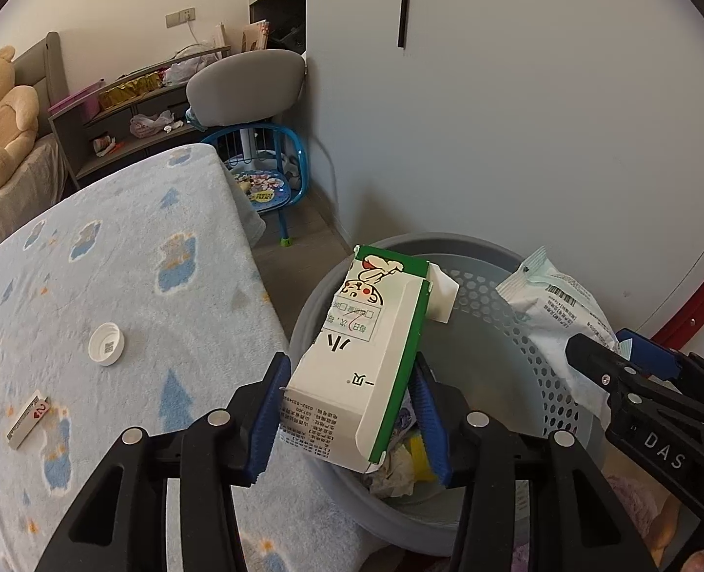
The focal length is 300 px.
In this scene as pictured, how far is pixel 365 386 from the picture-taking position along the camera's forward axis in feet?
0.328

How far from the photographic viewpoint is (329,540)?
0.129m

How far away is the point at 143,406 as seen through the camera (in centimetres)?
17.3

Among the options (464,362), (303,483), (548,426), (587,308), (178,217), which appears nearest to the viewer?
(587,308)

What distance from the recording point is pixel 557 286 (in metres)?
0.139

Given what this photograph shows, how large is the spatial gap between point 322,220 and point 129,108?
114.4 cm

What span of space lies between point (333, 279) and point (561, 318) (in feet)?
0.515

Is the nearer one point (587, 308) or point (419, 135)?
point (587, 308)

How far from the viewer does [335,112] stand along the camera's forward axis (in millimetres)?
694

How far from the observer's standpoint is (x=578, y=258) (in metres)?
0.266

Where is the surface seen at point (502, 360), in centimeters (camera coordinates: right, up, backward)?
(17.6, -8.6, -31.1)

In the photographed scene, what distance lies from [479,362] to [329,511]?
26.5 cm

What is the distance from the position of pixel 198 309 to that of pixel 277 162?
2.811 feet

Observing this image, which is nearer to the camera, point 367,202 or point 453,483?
point 453,483

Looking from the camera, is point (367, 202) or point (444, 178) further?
point (367, 202)

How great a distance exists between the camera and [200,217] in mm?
317

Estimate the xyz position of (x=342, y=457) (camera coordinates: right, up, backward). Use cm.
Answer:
(-0.3, -5.7, -8.9)

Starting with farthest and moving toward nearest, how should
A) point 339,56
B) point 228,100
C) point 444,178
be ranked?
point 228,100
point 339,56
point 444,178

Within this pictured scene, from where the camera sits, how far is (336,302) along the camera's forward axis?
12.1cm

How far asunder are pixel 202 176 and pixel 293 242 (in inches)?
22.55

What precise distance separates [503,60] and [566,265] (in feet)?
0.842

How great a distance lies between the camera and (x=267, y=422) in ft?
0.265

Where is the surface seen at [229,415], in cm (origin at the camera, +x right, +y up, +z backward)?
(-3.3, -3.5, -7.2)
